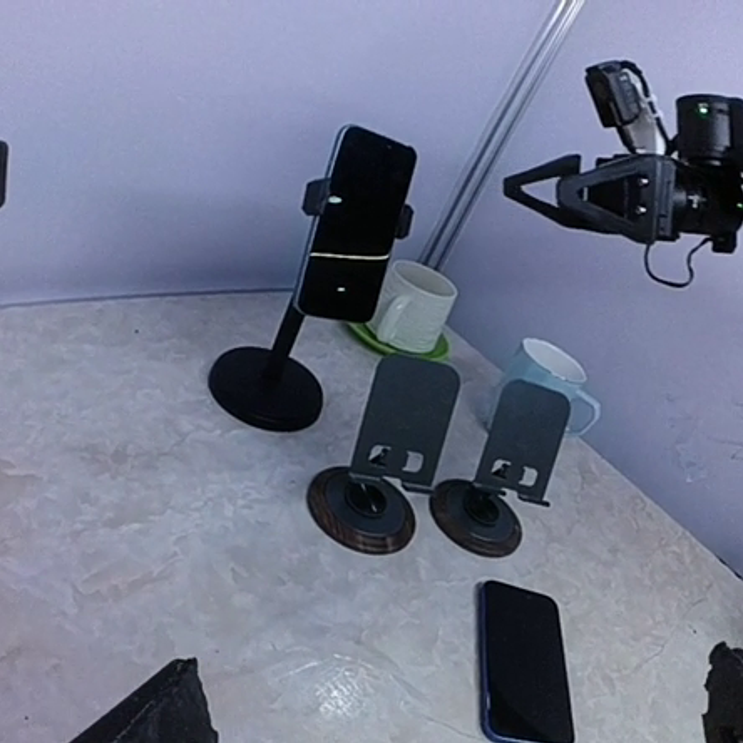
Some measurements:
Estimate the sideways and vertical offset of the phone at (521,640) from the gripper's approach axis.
The alignment correction needed for the phone at (521,640) in the gripper frame is 5 cm to the right and 27 cm down.

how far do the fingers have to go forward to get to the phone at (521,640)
Measured along the approach axis, the fingertips are short of the phone at (521,640) by 24 cm.

